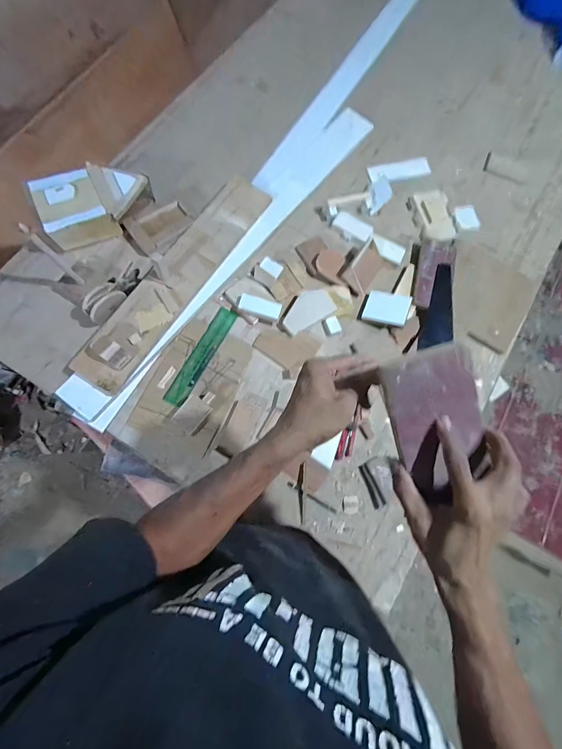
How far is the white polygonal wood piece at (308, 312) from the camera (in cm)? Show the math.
Edges: (280, 326), (331, 298)
Real size: about 13.9 cm
Apparent size = sqrt((331 - 280)^2 + (326 - 298)^2) = 58 px
Focal length: about 340 px
Distance from the camera = focal length * real size / apparent size = 340 * 13.9 / 58 = 81.5 cm
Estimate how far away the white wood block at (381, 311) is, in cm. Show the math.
Edges: (362, 305), (409, 314)
Real size: about 11.6 cm
Apparent size = sqrt((409 - 362)^2 + (314 - 305)^2) = 48 px
Distance from the camera = focal length * real size / apparent size = 340 * 11.6 / 48 = 82.2 cm
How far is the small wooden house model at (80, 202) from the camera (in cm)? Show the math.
Edges: (38, 218), (150, 185)
Real size: about 26.8 cm
Apparent size = sqrt((150 - 38)^2 + (218 - 185)^2) = 117 px
Distance from the camera = focal length * real size / apparent size = 340 * 26.8 / 117 = 77.9 cm
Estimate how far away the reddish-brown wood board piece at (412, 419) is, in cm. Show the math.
Edges: (412, 353), (449, 500)
Real size: about 15.3 cm
Apparent size = sqrt((449 - 412)^2 + (500 - 353)^2) = 152 px
Distance from the camera = focal length * real size / apparent size = 340 * 15.3 / 152 = 34.2 cm
